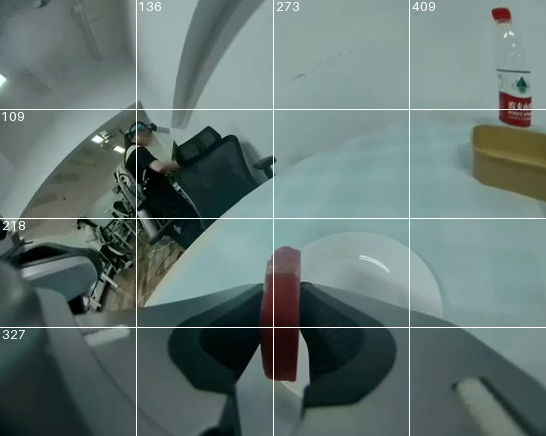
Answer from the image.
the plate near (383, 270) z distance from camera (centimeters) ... 13
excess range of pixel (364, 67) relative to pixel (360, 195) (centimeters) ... 10
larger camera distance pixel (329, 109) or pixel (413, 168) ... pixel (329, 109)
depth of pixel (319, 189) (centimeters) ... 29
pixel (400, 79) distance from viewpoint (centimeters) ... 28
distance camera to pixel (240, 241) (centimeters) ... 29
